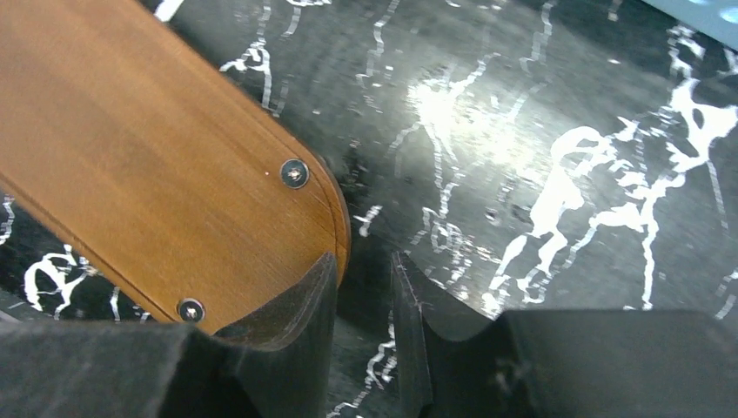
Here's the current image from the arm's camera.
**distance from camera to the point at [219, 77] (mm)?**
Approximately 150 mm.

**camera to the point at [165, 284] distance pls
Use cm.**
About 16.0 cm.

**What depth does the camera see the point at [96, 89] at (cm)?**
Approximately 15.2 cm.

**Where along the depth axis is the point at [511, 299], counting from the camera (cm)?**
Estimated at 17.6 cm.

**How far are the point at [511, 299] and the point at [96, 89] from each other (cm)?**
Estimated: 20.1 cm.

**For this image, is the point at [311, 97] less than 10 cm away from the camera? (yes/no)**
No.

